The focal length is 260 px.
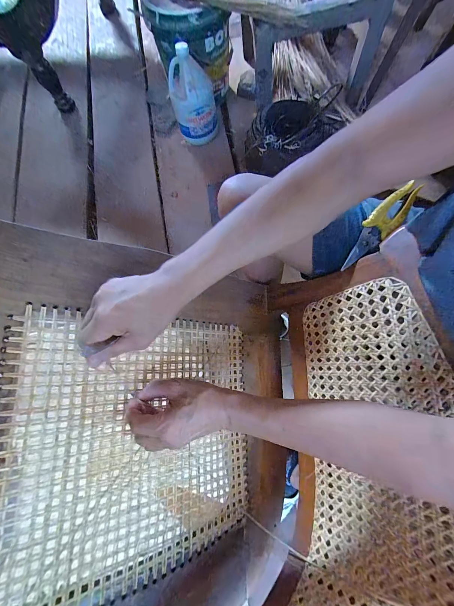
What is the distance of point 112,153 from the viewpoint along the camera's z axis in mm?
1115

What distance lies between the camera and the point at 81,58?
133.7cm

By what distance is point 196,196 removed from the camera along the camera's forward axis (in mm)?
1097

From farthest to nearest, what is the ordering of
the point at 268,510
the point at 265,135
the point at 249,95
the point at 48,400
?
the point at 249,95, the point at 265,135, the point at 268,510, the point at 48,400

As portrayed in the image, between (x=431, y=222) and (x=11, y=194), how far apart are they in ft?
5.371

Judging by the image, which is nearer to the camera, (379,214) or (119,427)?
(119,427)

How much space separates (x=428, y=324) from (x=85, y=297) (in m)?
0.443

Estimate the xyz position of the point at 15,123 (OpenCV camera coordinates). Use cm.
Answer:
(-93.2, -78.8, 116.3)

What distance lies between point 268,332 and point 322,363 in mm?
130

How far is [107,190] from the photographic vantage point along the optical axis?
1.050m

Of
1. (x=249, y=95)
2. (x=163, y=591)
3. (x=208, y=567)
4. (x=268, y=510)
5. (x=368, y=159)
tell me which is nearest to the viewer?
(x=368, y=159)

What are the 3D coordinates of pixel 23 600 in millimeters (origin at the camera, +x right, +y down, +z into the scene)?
(-196, 286, 254)

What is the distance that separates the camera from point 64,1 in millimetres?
1337

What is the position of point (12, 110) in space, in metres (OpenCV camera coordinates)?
(-0.925, -0.827, 1.137)

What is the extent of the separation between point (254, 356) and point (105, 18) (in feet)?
6.288

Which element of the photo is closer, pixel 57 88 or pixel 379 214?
pixel 379 214

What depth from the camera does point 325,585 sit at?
1.137ft

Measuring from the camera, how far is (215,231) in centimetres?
30.7

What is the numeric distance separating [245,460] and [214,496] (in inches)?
2.95

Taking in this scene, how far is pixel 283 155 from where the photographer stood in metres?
0.874

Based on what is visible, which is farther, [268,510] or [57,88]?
[57,88]

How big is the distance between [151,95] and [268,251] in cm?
128.8

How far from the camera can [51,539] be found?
27.6cm
